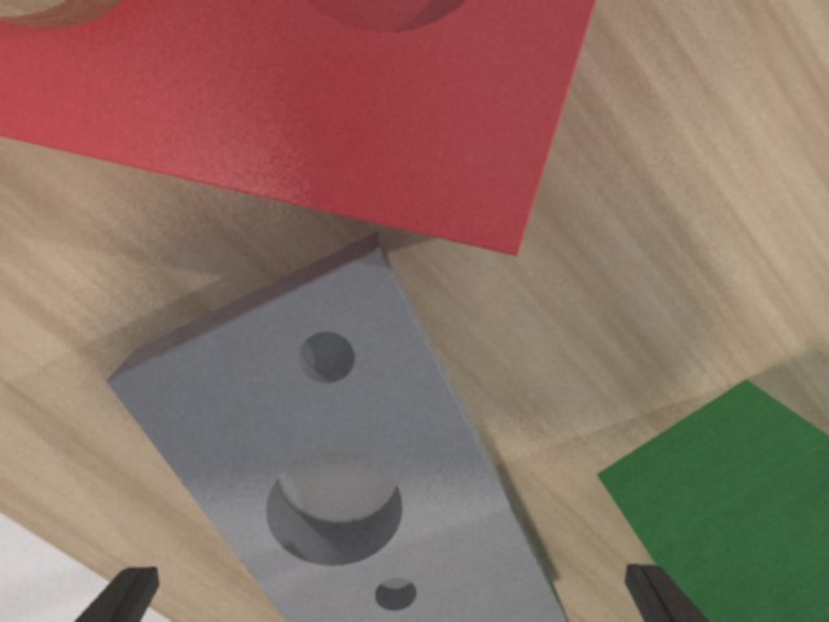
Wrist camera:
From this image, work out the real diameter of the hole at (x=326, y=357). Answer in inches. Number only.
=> 0.5
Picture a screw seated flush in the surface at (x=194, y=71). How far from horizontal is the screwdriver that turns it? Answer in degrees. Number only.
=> 90
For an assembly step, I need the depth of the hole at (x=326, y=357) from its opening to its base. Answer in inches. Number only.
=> 0.2
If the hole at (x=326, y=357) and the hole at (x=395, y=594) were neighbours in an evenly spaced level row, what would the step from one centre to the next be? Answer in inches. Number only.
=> 2.7
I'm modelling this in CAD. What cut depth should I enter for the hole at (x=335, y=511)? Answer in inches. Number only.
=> 0.6
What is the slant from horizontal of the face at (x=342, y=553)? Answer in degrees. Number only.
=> 90
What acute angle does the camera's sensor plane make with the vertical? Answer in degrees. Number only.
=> 70
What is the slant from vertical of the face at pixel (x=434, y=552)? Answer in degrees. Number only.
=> 90
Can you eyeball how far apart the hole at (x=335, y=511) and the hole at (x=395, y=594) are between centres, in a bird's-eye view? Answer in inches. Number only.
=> 1.2
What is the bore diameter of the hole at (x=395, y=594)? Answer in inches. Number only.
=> 0.4
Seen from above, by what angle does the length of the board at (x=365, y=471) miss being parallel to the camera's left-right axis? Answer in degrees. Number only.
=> 65
